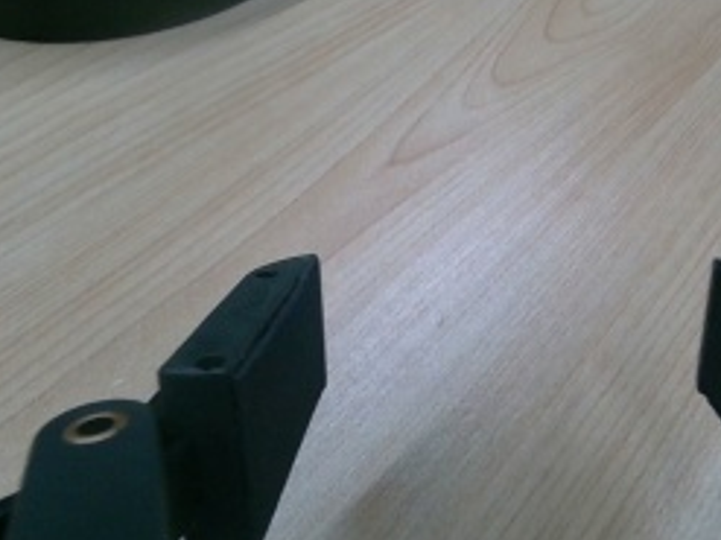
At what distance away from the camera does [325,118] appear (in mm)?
183

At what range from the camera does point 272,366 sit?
79mm

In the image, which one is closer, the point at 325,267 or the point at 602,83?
the point at 325,267

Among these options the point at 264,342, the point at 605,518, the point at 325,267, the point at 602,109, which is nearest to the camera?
the point at 264,342

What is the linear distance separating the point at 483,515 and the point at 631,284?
0.063 m

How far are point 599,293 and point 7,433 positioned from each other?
0.126 meters

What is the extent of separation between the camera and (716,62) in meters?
0.184

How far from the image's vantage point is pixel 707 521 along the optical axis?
107 mm

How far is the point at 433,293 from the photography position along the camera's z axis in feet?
0.471

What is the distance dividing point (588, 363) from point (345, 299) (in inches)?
2.17

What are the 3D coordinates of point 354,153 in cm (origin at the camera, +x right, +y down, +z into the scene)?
(-0.1, -3.2, 17.3)

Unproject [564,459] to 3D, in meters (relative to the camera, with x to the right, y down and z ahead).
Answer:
(0.039, 0.036, 0.117)

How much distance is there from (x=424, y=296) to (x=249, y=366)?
76 mm

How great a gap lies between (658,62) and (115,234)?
0.164m

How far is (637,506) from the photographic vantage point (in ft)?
0.362

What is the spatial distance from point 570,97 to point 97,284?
0.136 metres

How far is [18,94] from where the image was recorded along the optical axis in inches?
7.88

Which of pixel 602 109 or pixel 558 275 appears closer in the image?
pixel 558 275

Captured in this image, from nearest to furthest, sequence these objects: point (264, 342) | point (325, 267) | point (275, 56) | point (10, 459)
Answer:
point (264, 342)
point (10, 459)
point (325, 267)
point (275, 56)

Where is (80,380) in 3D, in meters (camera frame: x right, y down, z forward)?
(-0.057, 0.023, 0.139)

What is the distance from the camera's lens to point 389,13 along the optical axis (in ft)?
0.703

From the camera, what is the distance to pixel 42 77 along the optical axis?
0.205 meters

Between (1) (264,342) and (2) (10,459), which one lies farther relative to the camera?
(2) (10,459)
